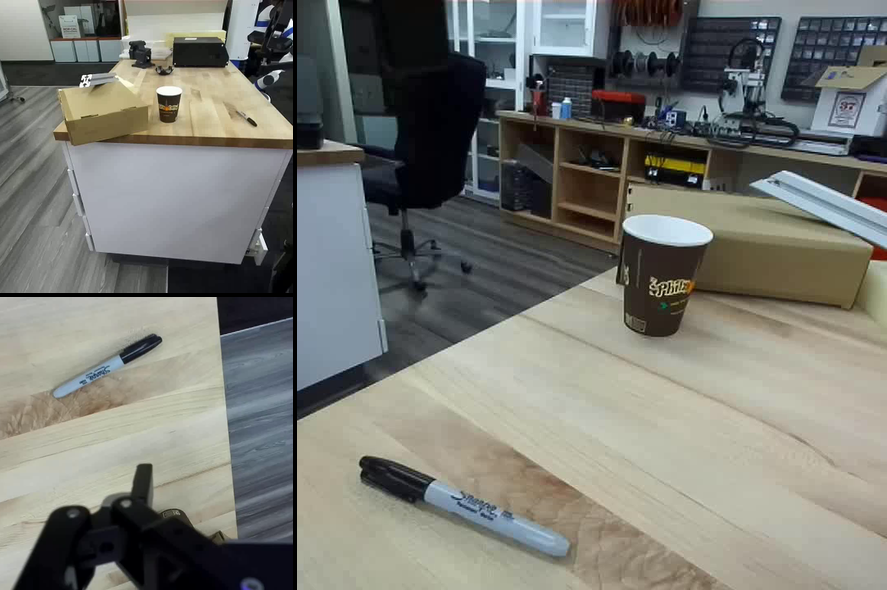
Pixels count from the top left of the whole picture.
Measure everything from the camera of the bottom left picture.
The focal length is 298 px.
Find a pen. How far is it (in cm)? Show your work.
Position in the image: (106, 366)
Opposite edges: (53, 396), (160, 337)
Apparent size = sqrt((160 - 53)^2 + (396 - 337)^2) = 122 px
True size: about 13.8 cm
Depth = focal length * true size / apparent size = 298 * 13.8 / 122 = 33.7 cm
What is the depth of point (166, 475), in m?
0.452
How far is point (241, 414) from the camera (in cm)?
155.0
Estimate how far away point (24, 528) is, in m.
0.427
